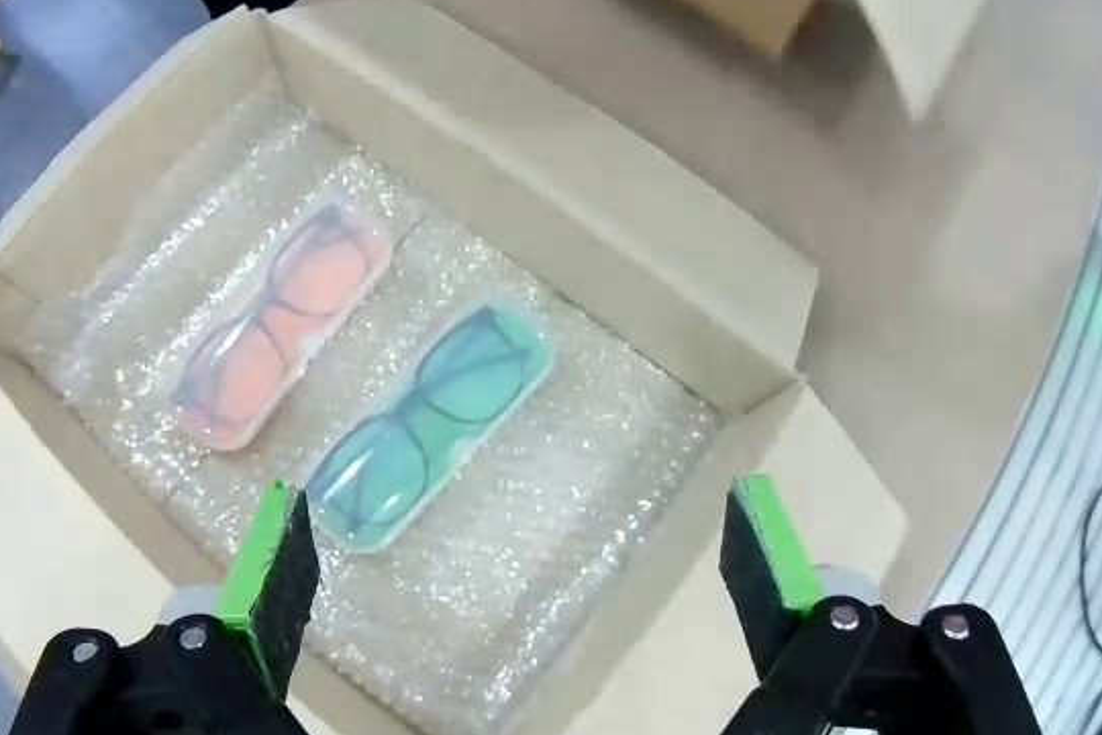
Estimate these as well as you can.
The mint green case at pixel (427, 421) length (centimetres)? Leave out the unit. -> 15.7
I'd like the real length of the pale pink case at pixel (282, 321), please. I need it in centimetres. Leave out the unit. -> 16.8
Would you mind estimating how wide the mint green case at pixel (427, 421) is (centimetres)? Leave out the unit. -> 5.0
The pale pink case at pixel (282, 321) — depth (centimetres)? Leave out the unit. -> 43.3
